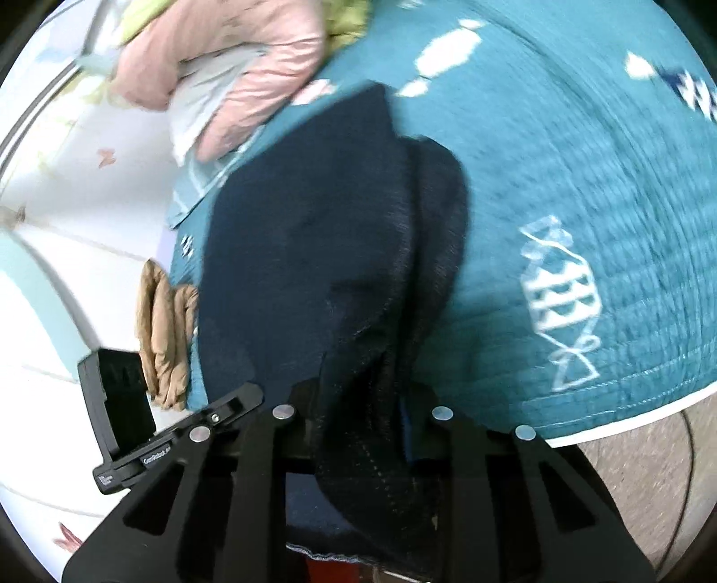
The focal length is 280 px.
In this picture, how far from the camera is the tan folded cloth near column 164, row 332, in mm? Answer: 417
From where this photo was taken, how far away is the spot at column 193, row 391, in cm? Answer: 44.4
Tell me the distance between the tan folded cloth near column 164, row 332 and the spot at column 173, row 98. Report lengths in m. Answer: 0.553
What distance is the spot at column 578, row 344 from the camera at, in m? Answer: 0.111
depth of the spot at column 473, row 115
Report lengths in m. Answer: 0.183
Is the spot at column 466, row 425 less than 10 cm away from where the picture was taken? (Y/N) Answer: Y.
